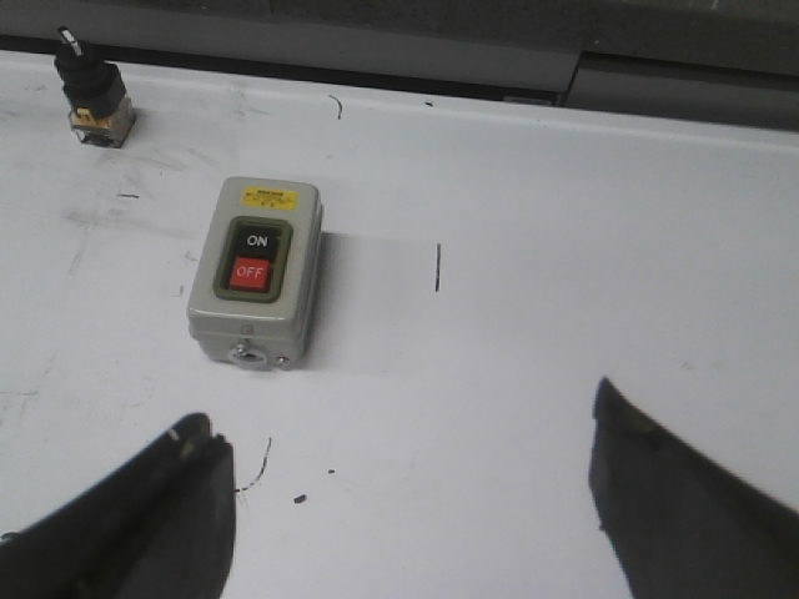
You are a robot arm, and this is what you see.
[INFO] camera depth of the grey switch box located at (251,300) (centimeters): 31
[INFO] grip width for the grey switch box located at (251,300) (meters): 0.06
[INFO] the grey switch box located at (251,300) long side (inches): 4
